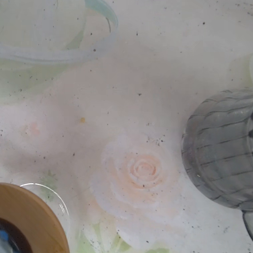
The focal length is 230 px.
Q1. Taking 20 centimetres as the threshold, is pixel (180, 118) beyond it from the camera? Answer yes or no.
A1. Yes.

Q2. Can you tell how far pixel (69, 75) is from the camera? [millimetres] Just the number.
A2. 270

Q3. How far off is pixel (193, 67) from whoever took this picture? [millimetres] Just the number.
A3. 286

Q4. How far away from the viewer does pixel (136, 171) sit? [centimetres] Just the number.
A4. 25.8

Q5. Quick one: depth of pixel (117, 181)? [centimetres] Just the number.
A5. 25.4

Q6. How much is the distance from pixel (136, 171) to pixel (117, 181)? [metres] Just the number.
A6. 0.024

